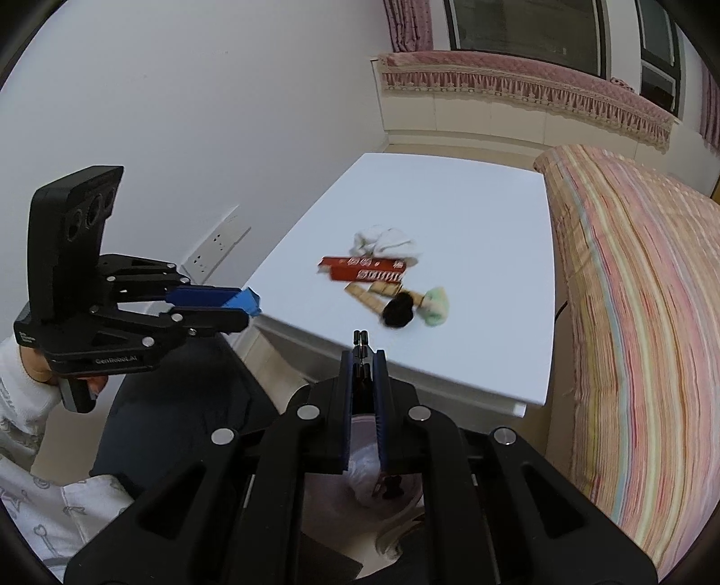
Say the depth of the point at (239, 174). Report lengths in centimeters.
69.6
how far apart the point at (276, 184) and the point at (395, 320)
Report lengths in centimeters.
78.4
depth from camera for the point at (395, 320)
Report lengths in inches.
9.5
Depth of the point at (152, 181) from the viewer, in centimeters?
45.8
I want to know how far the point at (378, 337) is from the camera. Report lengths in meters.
0.247
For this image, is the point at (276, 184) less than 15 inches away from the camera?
no
